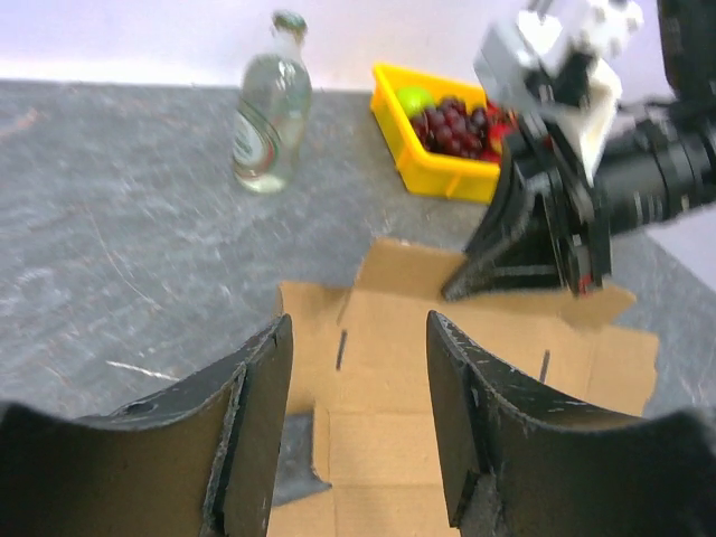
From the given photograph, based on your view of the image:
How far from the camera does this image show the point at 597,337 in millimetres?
361

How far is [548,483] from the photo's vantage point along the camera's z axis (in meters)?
0.05

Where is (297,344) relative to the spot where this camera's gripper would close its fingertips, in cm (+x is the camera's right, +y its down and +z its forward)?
(-4.3, 3.0, 14.1)

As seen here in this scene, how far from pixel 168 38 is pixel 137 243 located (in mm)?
313

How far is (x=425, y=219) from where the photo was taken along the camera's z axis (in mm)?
523

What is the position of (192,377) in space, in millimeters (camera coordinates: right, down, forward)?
(-36, 23, 93)

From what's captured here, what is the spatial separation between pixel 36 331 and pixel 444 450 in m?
0.30

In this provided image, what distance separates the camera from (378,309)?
31.1cm

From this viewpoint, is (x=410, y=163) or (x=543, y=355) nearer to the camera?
(x=543, y=355)

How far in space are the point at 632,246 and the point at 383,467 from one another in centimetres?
54.7

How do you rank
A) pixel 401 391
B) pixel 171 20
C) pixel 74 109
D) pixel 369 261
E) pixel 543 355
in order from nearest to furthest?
1. pixel 369 261
2. pixel 401 391
3. pixel 543 355
4. pixel 74 109
5. pixel 171 20

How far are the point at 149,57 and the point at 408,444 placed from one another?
538mm

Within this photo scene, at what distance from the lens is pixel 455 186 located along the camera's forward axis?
54.7 cm

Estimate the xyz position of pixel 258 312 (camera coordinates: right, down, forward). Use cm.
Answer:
(-8.7, 3.5, 36.1)

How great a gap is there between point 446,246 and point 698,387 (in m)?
0.32

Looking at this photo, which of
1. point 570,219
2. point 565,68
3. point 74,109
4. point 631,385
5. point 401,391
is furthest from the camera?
point 74,109

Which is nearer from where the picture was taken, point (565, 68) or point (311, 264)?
point (565, 68)

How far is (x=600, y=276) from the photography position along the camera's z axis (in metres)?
0.26

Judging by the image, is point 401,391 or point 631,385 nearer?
point 401,391

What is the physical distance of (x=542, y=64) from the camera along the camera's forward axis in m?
0.18

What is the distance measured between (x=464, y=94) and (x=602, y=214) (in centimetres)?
55.1

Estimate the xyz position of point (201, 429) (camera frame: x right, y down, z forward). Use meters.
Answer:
(-0.025, 0.024, 0.066)

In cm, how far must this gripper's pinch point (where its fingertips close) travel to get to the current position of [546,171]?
13.7

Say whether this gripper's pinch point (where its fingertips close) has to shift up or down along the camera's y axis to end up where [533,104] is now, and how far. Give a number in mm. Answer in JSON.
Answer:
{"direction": "up", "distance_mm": 91}

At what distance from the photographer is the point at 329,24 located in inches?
24.81

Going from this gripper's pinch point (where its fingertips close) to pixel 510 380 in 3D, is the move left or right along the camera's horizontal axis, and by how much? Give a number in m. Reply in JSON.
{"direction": "right", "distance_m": 0.032}

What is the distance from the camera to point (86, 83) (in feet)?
1.62
